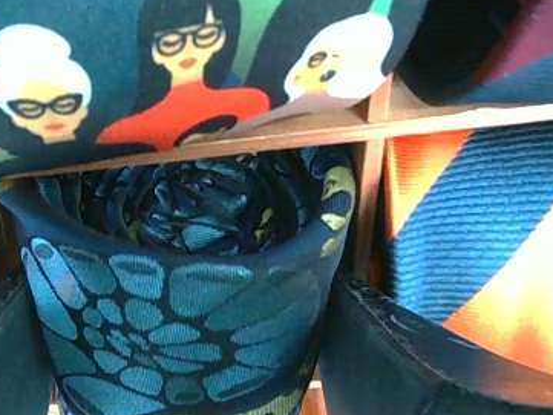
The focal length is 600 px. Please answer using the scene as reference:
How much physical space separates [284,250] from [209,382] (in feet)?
0.106

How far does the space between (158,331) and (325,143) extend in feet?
0.146

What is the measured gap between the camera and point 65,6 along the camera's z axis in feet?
0.191

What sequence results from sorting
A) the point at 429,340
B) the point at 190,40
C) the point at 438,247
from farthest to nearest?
the point at 438,247 > the point at 429,340 > the point at 190,40

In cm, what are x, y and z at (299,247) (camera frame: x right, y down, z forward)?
(0.4, 0.6, 9.9)

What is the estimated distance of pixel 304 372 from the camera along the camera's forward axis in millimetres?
125

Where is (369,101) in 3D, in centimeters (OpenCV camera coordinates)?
(1.6, -1.8, 10.5)

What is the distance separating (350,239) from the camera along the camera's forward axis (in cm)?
13.0

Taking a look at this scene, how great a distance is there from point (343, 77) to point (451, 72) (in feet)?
0.064

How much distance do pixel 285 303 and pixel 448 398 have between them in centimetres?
3.5

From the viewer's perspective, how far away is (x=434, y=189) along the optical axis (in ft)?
0.377

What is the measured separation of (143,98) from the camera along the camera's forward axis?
71 millimetres

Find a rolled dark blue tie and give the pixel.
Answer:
[183,351]

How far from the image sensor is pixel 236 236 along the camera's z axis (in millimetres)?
123

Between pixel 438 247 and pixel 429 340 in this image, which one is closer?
pixel 429 340

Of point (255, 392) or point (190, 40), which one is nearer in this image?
point (190, 40)

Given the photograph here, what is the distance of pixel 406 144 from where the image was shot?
4.53 inches

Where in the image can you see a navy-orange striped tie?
[535, 259]

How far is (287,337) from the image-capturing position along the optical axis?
110 mm
